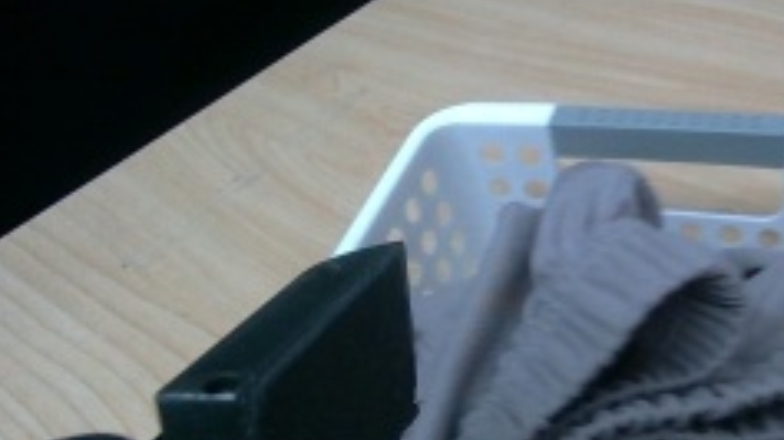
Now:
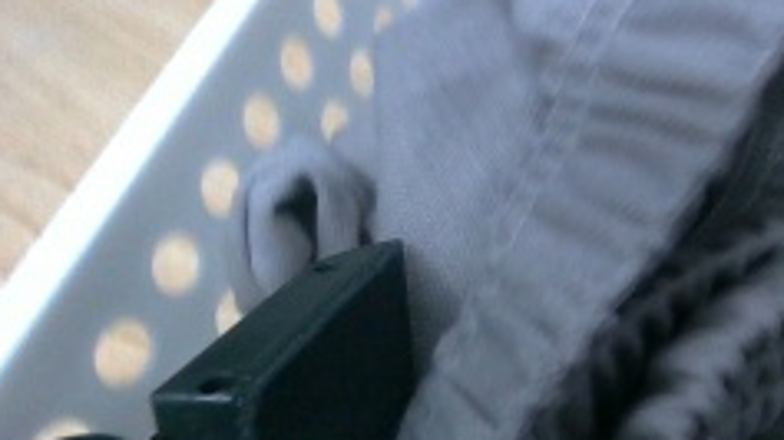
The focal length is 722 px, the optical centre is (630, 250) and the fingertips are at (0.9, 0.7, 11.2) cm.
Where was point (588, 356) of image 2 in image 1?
[536, 439]
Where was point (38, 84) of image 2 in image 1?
[190, 259]
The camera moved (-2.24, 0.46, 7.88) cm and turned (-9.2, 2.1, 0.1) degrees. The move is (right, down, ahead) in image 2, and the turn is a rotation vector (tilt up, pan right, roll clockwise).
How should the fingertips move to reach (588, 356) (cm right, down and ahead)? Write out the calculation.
In image 1: (536, 439)
Lens distortion: small
Without the rotation = (536, 439) rotated by (9.2, -2.1, -0.1) degrees = (512, 320)
Parallax in x = 512 - 588 = -76 px
Pixels from centre = 512 - 630 = -118 px
Depth = (focal length × move right - pixels from centre × move ahead) / parallax = (722 × (-2.24) - (-118) × 7.88) / (-76) = (-1617.28 - (-929.84)) / (-76) = -687.44 / (-76) = 9.0 cm
Right of the camera = (x - centre x) × depth / focal length = (588 - 630) × 9.0 / 722 = -0.5 cm
Down from the camera = (y - centre y) × depth / focal length = (356 - 250) × 9.0 / 722 = 1.3 cm
Offset = (right, down, depth) - fingertips = (-0.5, 1.3, 9.0) - (0.9, 0.7, 11.2) = (-1.4, 0.6, -2.2) cm
Between the fingers? yes
